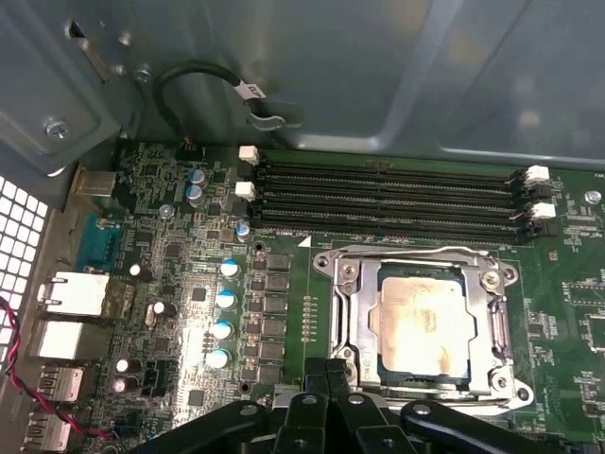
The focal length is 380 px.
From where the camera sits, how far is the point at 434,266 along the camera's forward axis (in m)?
0.184

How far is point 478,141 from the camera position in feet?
0.633

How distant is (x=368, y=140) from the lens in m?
0.204

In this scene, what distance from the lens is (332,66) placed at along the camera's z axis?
6.06 inches

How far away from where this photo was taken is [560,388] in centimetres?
17.2

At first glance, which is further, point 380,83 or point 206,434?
point 380,83

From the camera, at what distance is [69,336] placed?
0.147 metres

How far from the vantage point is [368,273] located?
0.180 m

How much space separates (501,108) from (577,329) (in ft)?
0.370

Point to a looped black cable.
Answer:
(200, 66)

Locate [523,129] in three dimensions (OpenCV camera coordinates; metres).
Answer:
(0.109, -0.050, 0.181)

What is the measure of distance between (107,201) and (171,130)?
4.9 centimetres

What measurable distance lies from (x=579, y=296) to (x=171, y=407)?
0.664 ft

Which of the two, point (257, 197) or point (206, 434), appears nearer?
point (206, 434)

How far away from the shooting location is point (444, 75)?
0.151 metres

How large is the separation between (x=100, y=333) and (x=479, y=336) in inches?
6.69

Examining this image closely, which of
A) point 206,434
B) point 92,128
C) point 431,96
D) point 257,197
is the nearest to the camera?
point 206,434

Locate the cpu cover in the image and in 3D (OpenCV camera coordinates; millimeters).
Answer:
[354,313], at (25, 38, 175)

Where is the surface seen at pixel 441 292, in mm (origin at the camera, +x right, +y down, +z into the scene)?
(67, 29, 176)

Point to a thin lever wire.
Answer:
[416, 250]
